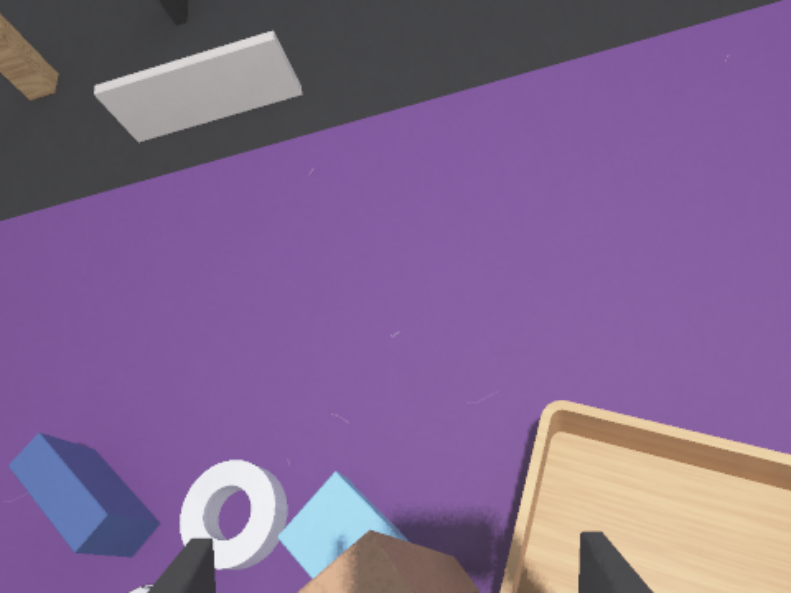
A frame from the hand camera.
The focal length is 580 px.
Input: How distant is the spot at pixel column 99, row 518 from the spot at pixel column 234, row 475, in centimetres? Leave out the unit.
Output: 7.7
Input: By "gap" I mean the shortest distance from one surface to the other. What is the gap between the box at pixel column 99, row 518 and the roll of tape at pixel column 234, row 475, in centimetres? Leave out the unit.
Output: 2.6
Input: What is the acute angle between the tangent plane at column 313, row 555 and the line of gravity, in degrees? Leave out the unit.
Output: 90
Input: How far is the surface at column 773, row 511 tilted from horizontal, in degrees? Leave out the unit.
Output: 0
